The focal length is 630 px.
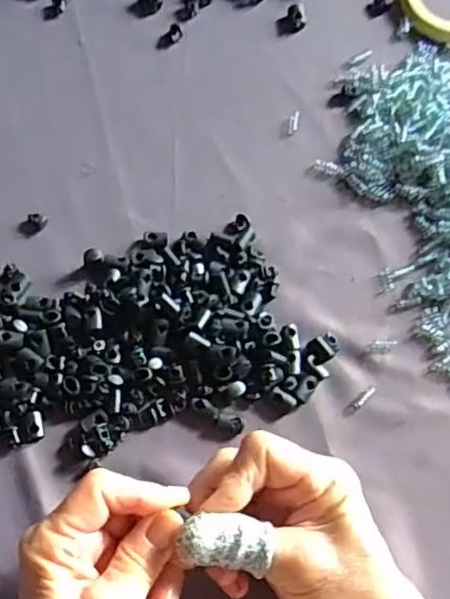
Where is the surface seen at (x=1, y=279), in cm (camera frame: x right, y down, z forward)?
(-12.8, -1.1, 35.5)

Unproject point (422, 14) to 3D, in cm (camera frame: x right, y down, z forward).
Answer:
(12.2, -17.7, 49.4)

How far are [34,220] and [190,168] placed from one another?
103 millimetres

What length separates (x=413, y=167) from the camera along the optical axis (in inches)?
16.95

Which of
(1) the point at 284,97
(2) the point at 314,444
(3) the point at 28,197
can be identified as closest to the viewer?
(2) the point at 314,444

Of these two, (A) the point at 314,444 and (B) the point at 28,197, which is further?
(B) the point at 28,197

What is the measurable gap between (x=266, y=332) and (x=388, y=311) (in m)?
0.080

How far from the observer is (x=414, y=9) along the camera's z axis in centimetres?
49.4

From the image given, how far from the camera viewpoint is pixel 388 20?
1.626 ft

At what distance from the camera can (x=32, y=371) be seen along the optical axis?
1.080 ft

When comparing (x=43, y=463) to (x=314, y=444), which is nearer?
(x=43, y=463)

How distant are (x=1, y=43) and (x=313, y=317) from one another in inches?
10.55

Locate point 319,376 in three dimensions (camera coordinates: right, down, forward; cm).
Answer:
(5.0, 4.5, 36.4)

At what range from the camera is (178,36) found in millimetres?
460

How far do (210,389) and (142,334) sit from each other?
0.157 feet

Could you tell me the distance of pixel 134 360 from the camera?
345 mm

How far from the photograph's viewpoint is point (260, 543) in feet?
0.849

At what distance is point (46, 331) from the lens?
339 mm

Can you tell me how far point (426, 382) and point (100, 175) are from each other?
22.7 cm

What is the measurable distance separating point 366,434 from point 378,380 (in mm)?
33

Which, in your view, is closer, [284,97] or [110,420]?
[110,420]

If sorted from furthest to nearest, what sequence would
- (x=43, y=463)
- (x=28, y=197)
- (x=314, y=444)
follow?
(x=28, y=197) > (x=314, y=444) > (x=43, y=463)

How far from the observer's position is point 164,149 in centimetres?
42.2
